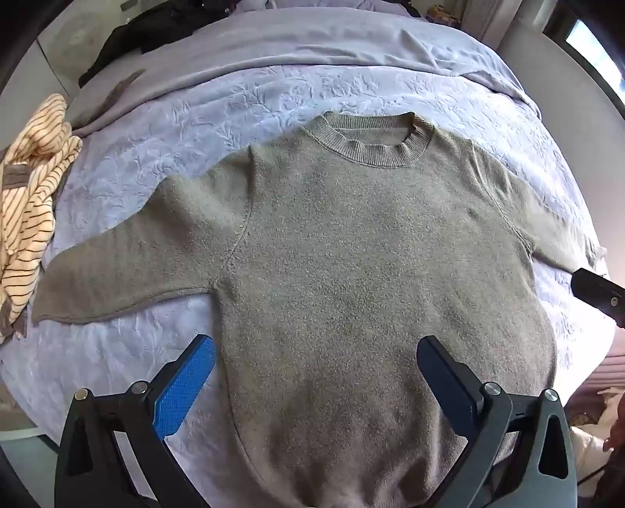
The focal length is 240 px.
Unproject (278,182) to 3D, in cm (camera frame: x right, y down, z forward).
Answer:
(-4.1, -9.6, 26.1)

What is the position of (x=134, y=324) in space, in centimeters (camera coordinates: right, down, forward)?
(-20.7, 6.7, 21.6)

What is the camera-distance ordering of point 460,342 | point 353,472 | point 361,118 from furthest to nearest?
point 361,118, point 460,342, point 353,472

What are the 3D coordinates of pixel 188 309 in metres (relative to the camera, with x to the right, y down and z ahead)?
(-0.132, 0.045, 0.226)

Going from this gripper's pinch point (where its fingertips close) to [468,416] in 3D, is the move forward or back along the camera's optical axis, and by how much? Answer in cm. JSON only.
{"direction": "back", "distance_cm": 7.6}

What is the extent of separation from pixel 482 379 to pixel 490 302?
3.53 inches

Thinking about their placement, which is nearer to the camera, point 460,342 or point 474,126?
point 460,342

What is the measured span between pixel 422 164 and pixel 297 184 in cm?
17.1

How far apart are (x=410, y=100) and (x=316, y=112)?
0.17m

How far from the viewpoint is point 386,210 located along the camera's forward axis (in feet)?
0.84

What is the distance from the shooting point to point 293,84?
294mm

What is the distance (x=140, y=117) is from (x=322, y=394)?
0.55 m

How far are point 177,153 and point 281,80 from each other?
19.7cm

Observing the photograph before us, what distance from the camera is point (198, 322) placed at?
22.2cm

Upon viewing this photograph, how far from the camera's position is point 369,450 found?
0.572 feet

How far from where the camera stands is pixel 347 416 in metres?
0.19

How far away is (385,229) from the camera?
249mm

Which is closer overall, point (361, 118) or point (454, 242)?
point (454, 242)

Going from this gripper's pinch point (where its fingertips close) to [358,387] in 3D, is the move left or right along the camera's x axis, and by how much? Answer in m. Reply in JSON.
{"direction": "right", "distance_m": 0.040}

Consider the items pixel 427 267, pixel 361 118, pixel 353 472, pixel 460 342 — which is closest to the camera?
pixel 353 472

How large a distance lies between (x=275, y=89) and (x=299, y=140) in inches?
4.82

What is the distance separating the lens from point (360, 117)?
284mm

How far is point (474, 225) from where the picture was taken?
10.21 inches

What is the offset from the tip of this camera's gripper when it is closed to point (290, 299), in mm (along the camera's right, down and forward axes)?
(-23, -4, 95)

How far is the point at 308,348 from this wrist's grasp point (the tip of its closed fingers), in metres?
0.09

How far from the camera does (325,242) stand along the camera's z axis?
0.24 meters

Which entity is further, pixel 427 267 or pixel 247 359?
pixel 427 267
